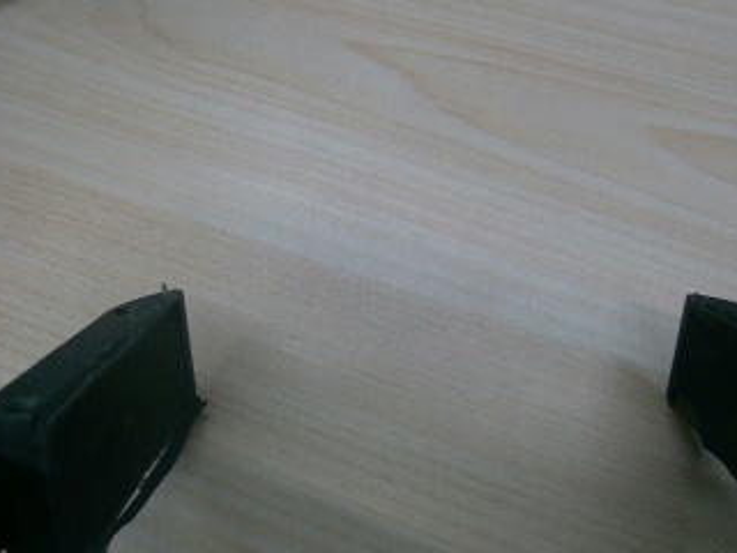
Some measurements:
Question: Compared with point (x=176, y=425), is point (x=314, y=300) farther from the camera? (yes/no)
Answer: Yes

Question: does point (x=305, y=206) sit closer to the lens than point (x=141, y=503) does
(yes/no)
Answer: No

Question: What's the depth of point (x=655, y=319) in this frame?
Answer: 10.4 cm

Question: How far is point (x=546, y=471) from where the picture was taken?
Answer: 9.1 cm

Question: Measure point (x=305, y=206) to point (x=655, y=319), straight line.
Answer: 8.2 cm

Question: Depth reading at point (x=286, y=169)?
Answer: 12.4 cm

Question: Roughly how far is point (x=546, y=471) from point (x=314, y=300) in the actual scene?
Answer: 5.7 cm

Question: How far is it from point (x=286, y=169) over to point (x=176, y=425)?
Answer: 6.8 cm

